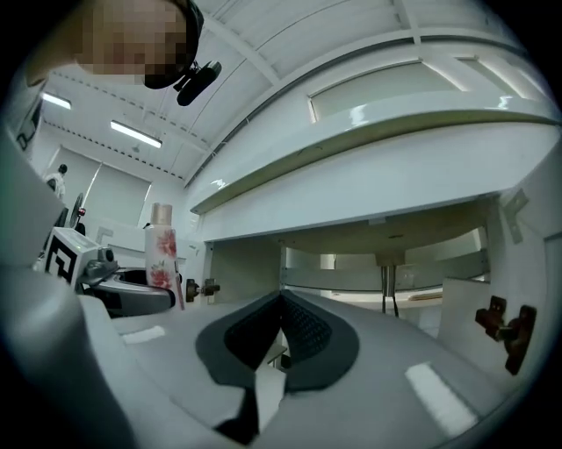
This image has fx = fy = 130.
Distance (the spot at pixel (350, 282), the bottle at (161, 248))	55.5 centimetres
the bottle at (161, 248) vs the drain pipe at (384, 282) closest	the bottle
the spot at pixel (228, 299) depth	38.0 centimetres
